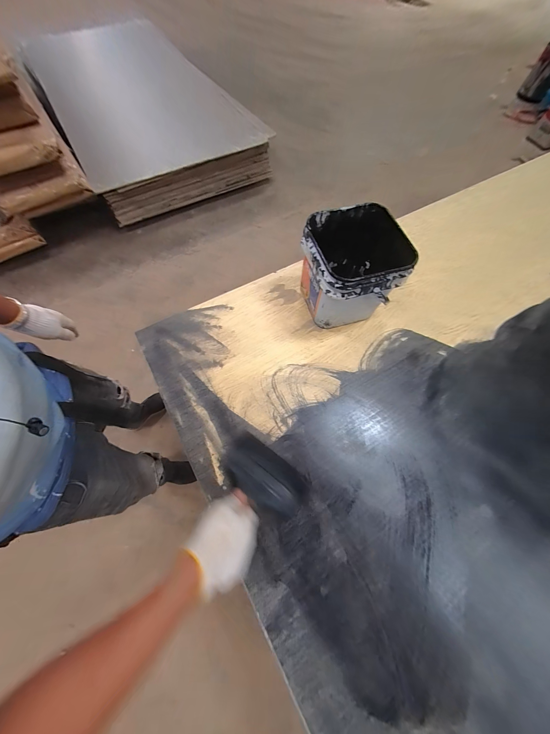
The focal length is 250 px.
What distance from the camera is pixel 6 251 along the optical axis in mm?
1400

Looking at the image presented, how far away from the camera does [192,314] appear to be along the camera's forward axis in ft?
2.19

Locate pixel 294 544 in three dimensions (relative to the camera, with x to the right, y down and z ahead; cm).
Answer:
(3.8, 34.4, 48.1)

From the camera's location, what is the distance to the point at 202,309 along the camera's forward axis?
67.6cm

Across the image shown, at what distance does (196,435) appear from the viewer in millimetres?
553

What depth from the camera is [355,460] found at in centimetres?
54.6

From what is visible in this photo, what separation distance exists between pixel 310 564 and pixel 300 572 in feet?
0.07

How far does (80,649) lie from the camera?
26.7 cm

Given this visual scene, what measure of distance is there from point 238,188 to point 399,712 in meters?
2.42

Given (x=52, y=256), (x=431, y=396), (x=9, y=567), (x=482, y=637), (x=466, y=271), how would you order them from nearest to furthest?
(x=482, y=637) → (x=431, y=396) → (x=466, y=271) → (x=9, y=567) → (x=52, y=256)

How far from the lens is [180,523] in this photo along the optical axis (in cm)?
110.3

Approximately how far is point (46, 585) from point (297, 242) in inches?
89.71

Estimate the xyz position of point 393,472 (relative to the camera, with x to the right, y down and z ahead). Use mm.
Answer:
(258, 229, 536)

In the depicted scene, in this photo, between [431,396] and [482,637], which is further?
[431,396]

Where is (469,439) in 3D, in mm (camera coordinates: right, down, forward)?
(447, 167, 569)

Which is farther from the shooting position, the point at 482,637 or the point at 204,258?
the point at 204,258

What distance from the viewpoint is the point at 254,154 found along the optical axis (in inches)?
70.43

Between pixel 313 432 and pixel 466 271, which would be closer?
pixel 313 432

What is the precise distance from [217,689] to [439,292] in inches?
61.71

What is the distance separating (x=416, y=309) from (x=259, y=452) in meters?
0.59

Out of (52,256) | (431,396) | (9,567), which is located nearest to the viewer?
(431,396)

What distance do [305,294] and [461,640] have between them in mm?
756

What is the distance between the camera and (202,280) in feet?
5.17
